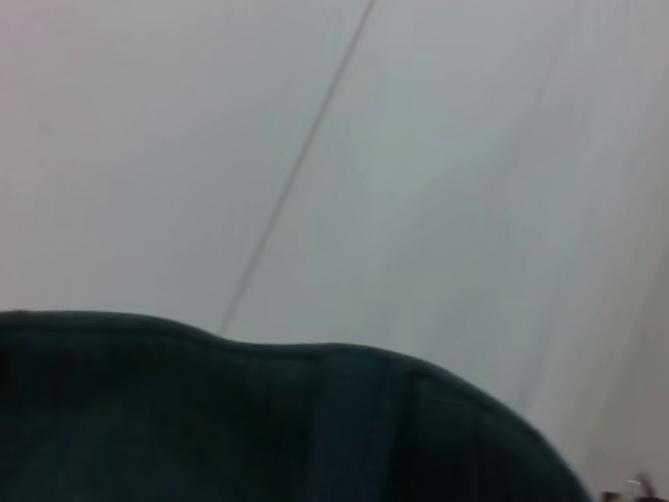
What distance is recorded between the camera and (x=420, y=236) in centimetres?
92.9

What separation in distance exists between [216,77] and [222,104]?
21 millimetres

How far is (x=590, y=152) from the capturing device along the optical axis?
4.105ft

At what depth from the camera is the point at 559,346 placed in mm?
1379

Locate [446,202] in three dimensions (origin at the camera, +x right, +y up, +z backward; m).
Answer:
(0.114, 0.049, -0.953)

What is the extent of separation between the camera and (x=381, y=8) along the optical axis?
0.772 m

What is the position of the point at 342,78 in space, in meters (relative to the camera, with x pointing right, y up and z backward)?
(0.006, 0.138, -0.751)

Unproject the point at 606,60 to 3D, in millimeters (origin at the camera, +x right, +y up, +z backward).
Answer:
(352, 246, -1211)

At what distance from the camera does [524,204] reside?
1.121m

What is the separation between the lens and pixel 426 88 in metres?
0.862

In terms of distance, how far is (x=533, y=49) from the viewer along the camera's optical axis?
1022 millimetres

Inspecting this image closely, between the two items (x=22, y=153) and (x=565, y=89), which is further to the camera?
(x=565, y=89)

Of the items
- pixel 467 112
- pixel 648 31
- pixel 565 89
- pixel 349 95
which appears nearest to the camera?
pixel 349 95

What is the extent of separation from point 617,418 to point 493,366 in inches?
23.30

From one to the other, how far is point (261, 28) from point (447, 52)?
26.9cm

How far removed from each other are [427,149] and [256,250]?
0.248 metres

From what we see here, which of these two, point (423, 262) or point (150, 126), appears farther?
point (423, 262)

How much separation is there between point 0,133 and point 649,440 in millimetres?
1400

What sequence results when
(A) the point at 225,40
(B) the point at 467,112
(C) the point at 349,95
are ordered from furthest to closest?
(B) the point at 467,112 > (C) the point at 349,95 > (A) the point at 225,40

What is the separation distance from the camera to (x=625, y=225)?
1.481 meters

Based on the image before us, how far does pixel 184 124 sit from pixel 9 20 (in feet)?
0.477

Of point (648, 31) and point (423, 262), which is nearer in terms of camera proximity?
point (423, 262)

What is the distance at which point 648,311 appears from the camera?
1.706m
